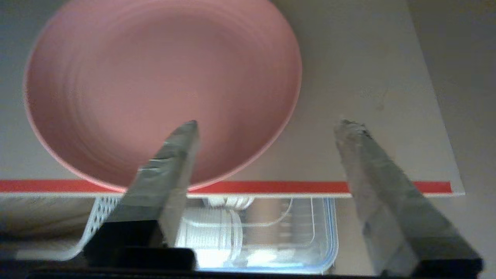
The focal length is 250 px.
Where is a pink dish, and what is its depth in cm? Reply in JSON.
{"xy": [155, 85], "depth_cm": 21.5}
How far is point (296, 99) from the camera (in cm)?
18.8
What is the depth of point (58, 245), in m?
0.397
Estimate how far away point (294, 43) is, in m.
0.212
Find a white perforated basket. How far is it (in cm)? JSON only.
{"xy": [93, 216], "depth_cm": 39.1}
